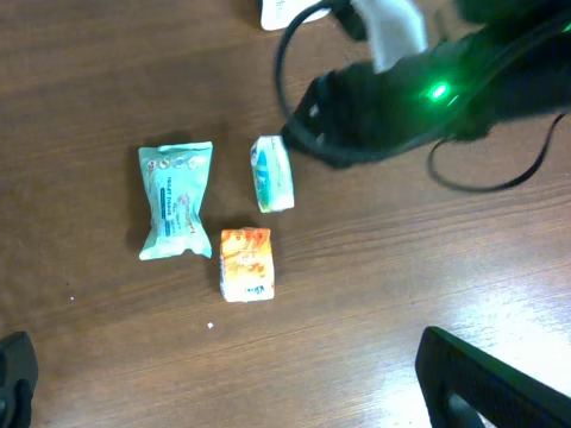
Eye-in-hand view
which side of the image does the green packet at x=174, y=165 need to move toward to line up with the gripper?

right

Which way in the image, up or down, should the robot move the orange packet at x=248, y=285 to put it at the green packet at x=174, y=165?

up

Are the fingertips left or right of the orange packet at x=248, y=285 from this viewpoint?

left

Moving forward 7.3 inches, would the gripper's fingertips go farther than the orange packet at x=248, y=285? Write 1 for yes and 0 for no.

0

